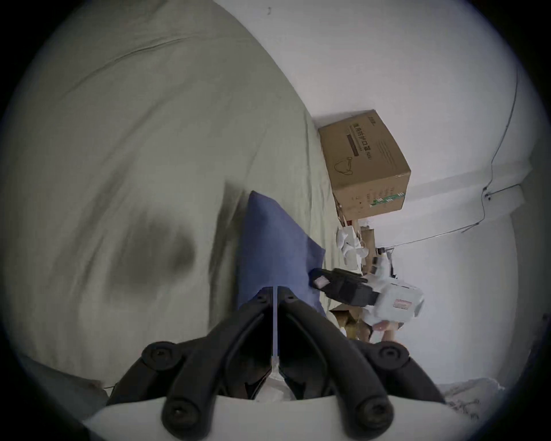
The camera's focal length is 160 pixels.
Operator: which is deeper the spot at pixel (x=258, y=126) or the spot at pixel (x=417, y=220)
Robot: The spot at pixel (x=417, y=220).
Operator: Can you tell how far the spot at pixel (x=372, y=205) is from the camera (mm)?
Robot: 1031 mm.
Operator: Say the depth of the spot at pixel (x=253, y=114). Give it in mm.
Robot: 282 mm.
